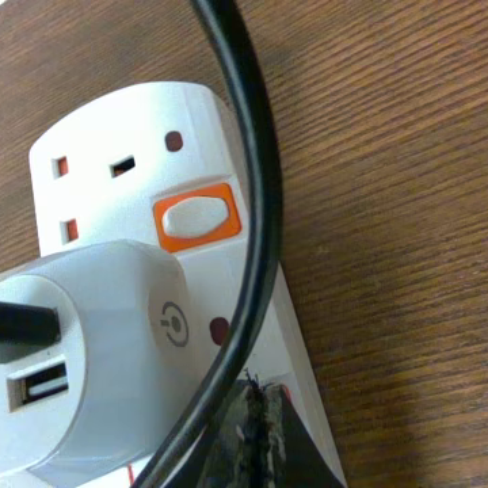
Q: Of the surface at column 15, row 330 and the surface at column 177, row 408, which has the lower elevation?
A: The surface at column 177, row 408.
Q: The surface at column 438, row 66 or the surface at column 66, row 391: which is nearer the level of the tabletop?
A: The surface at column 438, row 66.
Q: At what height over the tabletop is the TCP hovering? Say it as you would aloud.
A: Four centimetres.
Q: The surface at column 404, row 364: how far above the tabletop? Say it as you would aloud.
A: Zero centimetres.
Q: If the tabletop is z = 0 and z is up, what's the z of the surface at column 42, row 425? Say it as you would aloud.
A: Seven centimetres.
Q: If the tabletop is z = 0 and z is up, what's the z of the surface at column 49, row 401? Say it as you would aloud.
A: Seven centimetres.
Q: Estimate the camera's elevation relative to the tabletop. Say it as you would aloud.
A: Thirteen centimetres.
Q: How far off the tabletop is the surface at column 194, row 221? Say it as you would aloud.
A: Three centimetres.
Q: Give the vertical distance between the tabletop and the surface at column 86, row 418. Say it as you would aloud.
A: Six centimetres.
